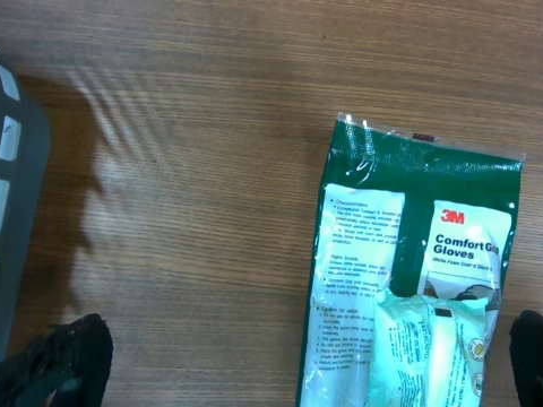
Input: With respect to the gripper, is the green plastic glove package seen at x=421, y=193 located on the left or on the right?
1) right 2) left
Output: 1)
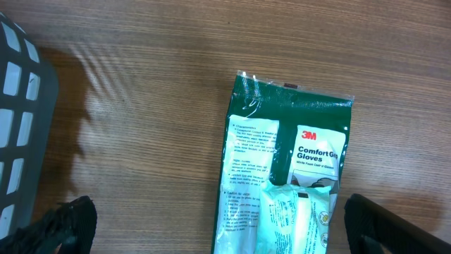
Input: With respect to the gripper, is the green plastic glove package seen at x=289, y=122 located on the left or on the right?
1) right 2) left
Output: 1)
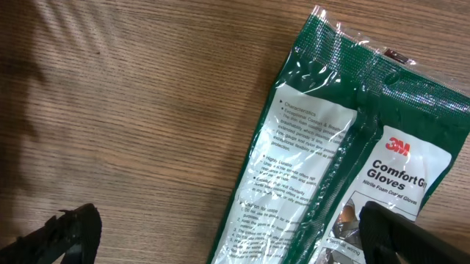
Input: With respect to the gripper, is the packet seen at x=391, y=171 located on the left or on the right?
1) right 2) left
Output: 1)
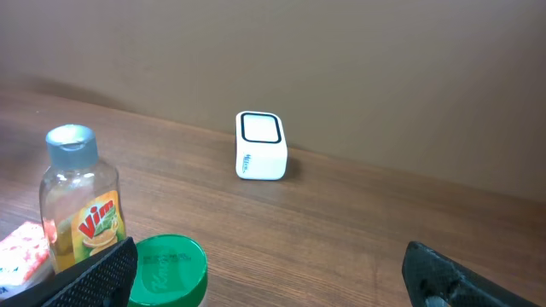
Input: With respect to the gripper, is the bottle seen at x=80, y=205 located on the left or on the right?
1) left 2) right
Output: 1)
